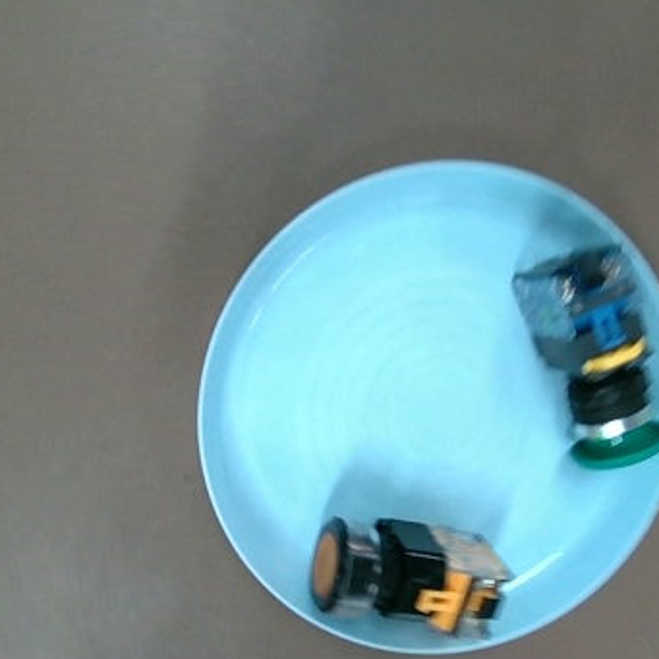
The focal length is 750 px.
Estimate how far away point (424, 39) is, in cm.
26.8
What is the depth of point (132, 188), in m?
0.263
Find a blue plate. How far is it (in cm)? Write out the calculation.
Pixel: (375, 381)
Endpoints: (442, 161), (442, 652)
Size in pixels = 652 - 161 = 491 px
Physical size ≈ 18.5 cm
Distance from the camera = focal length · physical size / size in pixels = 750 · 18.5 / 491 = 28.3 cm
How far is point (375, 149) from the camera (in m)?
0.273
